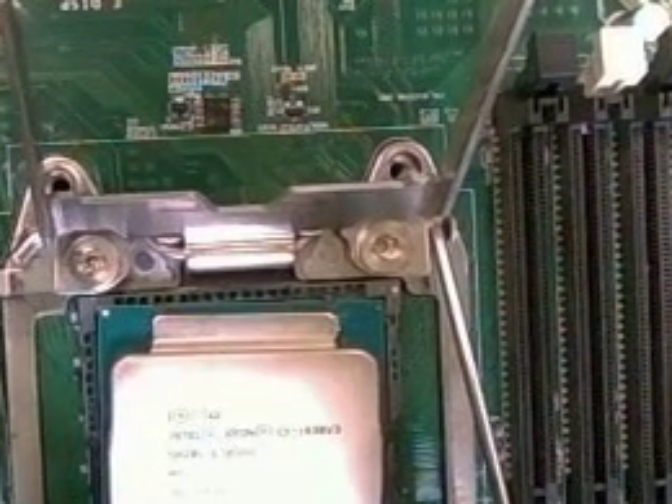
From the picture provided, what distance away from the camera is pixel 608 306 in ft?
0.575

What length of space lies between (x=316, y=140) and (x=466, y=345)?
0.041 metres

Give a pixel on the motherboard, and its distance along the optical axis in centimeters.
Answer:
(213,65), 16.4 centimeters

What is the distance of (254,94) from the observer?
6.52 inches

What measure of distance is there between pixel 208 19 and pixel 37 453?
2.96 inches

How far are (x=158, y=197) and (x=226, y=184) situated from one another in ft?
0.051

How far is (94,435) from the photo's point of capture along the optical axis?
15.8 cm

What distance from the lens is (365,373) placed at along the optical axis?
0.162 metres

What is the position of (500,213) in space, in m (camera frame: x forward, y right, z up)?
(0.173, 0.026, 0.006)

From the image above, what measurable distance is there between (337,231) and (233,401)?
1.26 inches

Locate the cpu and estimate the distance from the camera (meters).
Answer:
(241, 479), 0.158 meters

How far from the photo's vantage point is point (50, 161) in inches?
6.24

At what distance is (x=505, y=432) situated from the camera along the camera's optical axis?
17.3 cm

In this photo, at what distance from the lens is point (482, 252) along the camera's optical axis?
0.173 metres

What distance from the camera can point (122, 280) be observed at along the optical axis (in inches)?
6.22

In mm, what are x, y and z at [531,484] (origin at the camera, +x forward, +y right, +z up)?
(174, 32, -39)
